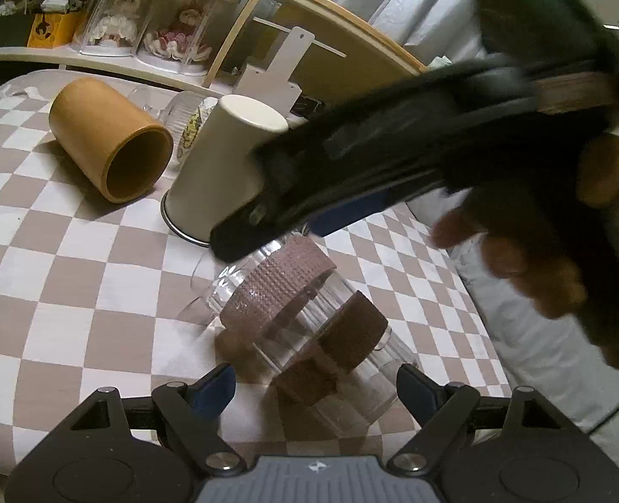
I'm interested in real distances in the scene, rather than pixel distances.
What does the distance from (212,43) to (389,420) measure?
74.0 cm

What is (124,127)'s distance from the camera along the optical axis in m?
0.182

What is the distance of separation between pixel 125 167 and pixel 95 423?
0.724 feet

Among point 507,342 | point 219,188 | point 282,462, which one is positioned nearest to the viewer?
point 282,462

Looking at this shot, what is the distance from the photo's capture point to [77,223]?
0.185 m

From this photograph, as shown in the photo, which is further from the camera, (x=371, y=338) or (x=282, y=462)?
(x=371, y=338)

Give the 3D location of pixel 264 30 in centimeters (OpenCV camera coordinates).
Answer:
(-12.1, -59.4, 68.9)

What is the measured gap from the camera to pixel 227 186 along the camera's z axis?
0.217m

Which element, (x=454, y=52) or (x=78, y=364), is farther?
(x=454, y=52)

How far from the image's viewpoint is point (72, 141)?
187 mm

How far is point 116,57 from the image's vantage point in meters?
0.498

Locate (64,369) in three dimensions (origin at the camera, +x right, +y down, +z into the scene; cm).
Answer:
(-12.9, 5.6, 12.0)

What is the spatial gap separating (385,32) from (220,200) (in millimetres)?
893

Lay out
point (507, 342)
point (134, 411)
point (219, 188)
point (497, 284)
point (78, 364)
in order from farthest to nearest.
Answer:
point (497, 284) → point (507, 342) → point (219, 188) → point (78, 364) → point (134, 411)

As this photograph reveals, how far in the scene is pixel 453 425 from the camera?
6.8 cm

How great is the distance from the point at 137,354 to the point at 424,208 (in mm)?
724

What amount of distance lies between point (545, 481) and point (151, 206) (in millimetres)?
278

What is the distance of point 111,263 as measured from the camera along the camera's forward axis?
181mm

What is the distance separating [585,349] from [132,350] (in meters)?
0.677

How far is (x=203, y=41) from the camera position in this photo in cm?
54.7

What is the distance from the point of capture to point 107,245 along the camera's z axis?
7.44 inches

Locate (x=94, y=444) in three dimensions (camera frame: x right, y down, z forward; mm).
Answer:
(-51, 43, 51)

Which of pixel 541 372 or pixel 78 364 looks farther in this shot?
pixel 541 372
